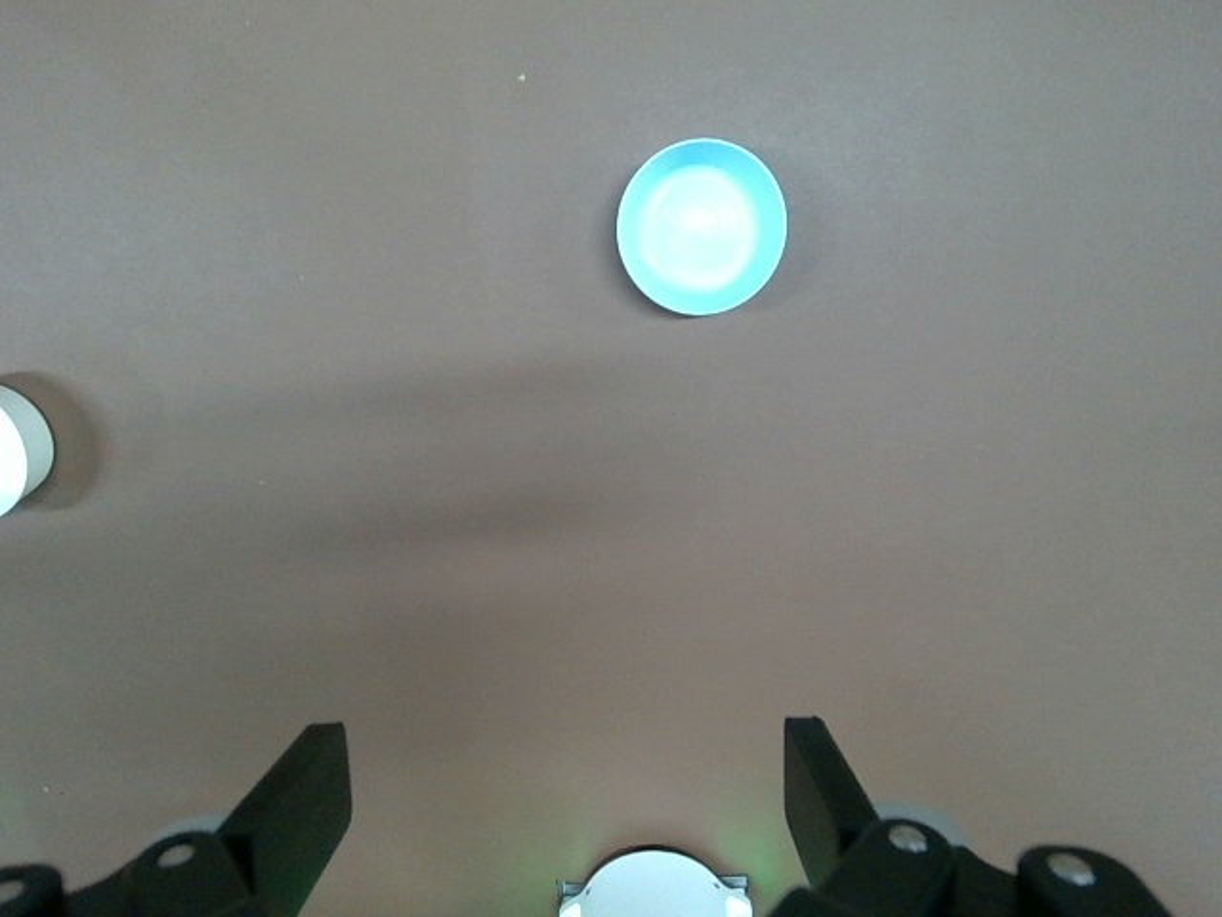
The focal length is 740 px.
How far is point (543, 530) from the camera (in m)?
0.62
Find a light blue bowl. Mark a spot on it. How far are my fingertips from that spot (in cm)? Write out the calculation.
Where the fingertips would meet: pixel (567, 730), depth ~ 16.4 cm
Light blue bowl: pixel (701, 209), depth ~ 55.1 cm
Ahead = object depth - fingertip depth = 55.1 - 16.4 = 38.7 cm
Right of the fingertips ~ 7.5 cm
Down from the fingertips ~ -24.8 cm
Total distance = sqrt(ahead**2 + right**2 + down**2) = sqrt(38.7**2 + 7.5**2 + (-24.8)**2) = 46.6 cm
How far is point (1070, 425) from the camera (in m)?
0.59
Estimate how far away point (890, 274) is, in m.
0.56
